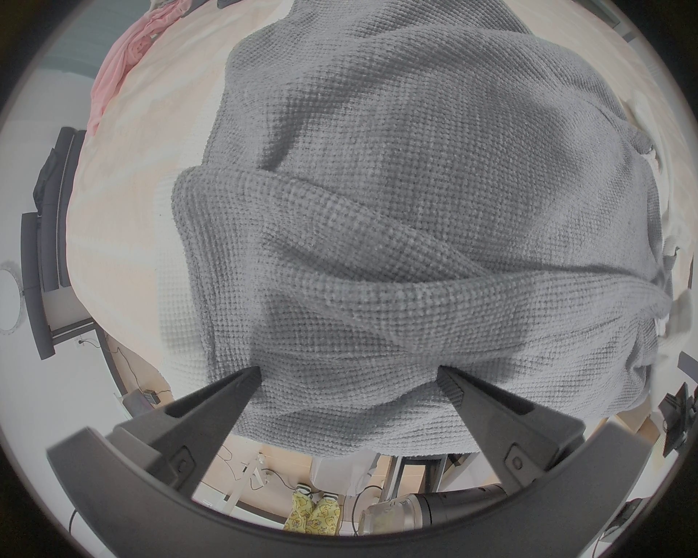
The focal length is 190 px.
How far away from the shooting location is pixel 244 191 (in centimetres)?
7.3

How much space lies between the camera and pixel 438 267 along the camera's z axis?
0.07 metres

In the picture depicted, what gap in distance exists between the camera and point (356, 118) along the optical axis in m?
0.07

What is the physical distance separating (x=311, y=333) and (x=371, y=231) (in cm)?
5.1

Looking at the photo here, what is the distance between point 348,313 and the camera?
0.235 feet

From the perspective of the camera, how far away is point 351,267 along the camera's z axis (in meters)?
0.08

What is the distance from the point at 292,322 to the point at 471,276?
0.08m

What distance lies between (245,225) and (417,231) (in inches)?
3.29

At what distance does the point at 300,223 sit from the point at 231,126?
7.5cm

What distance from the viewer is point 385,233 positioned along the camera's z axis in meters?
0.07

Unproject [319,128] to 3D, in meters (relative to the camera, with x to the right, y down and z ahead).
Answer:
(-0.013, -0.068, 0.070)

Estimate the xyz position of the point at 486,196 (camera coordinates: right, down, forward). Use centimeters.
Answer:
(6.4, -3.8, 7.0)

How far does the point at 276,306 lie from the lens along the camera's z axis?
0.273 feet

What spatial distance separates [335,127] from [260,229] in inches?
2.39

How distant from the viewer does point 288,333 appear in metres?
0.08

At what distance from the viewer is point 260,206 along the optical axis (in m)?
0.08

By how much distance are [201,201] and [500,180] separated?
0.14 metres

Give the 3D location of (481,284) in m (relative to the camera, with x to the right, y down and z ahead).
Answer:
(0.056, 0.003, 0.068)
